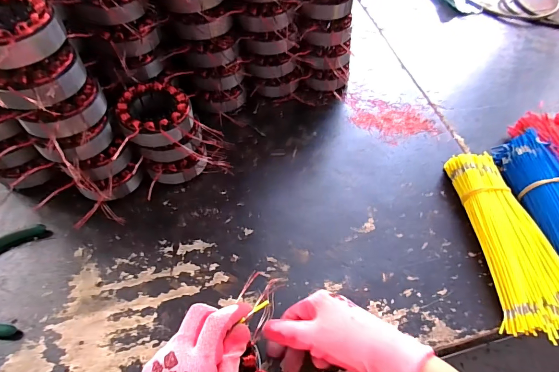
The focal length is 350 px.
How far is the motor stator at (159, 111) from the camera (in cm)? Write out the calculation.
Endpoints: (115, 114), (193, 114)
Real span: about 9.7 cm
Apparent span = 193 - 115 = 78 px
Depth = focal length * real span / apparent span = 350 * 9.7 / 78 = 43.5 cm
